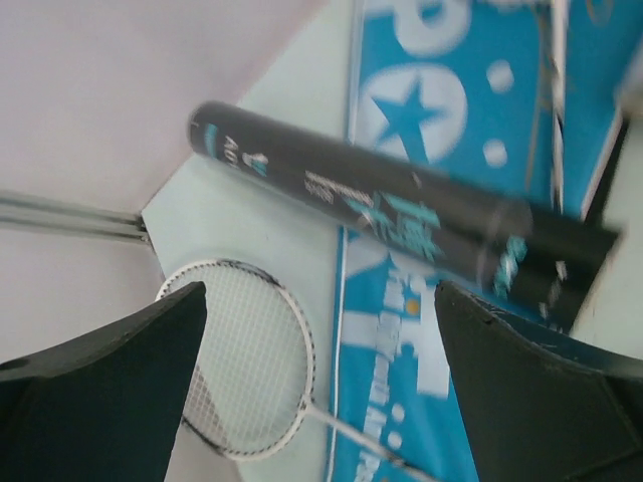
Between pixel (494, 382) and pixel (593, 455), the one more in the foreground is pixel (593, 455).
Between pixel (607, 277) and pixel (63, 321), the one more in the foreground is pixel (607, 277).
Between pixel (324, 273) and pixel (497, 412), the one more in the foreground is pixel (497, 412).
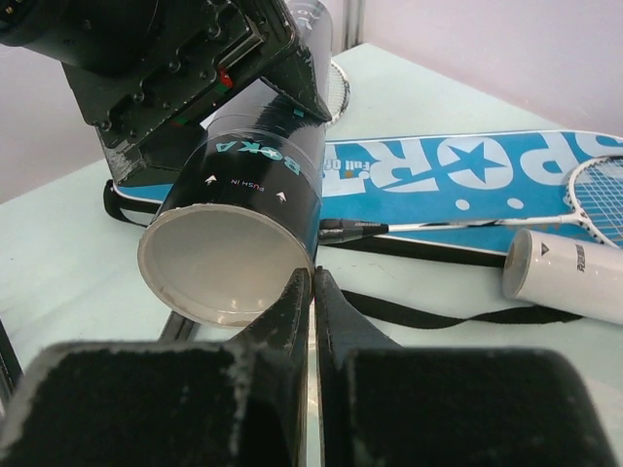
Between pixel (339, 140) and pixel (371, 232), the one more in the foreground is pixel (371, 232).
Between pixel (262, 217) and pixel (43, 239), the one more in the foreground is pixel (262, 217).
Between pixel (166, 107) and pixel (338, 204), the one more in the foreground is pixel (166, 107).
